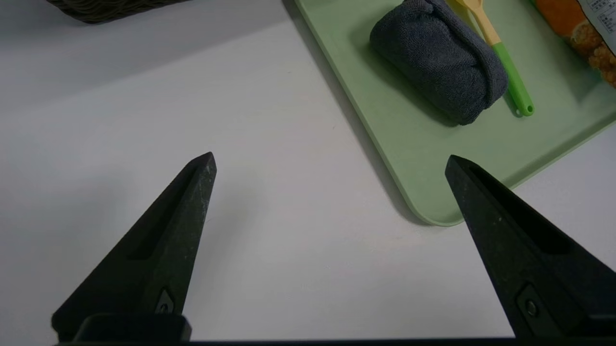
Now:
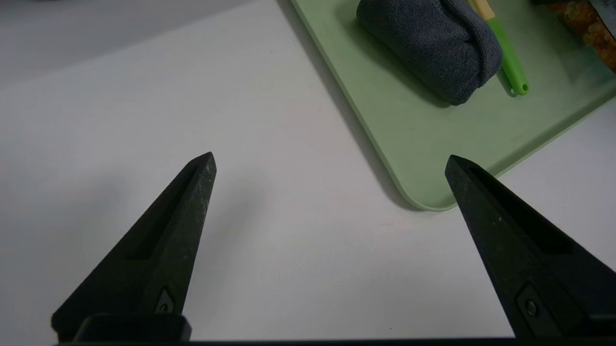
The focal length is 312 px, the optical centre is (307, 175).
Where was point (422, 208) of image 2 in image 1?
[430, 223]
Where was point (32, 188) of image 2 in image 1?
[67, 195]
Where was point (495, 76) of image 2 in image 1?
[502, 98]
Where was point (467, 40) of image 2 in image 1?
[474, 65]
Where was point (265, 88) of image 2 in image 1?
[283, 106]
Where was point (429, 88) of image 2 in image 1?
[438, 108]
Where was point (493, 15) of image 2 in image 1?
[498, 40]
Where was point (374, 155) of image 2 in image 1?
[385, 172]
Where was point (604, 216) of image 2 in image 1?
[610, 235]
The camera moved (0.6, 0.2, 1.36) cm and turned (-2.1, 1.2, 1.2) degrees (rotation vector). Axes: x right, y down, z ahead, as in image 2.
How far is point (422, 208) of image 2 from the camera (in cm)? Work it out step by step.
In image 1: (430, 223)
Lens distortion: small
Without the rotation = (430, 223) rotated by (2.1, -1.2, -1.2) degrees = (423, 209)
Shift in x = 423 − 422 = 1 px, too small to triangulate
Depth ≈ 24.5 cm
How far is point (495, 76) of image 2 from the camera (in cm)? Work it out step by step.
In image 1: (502, 98)
Lens distortion: small
Without the rotation = (502, 98) rotated by (2.1, -1.2, -1.2) degrees = (493, 83)
Shift in y = 83 − 76 = 7 px, too small to triangulate
Depth ≈ 28.9 cm
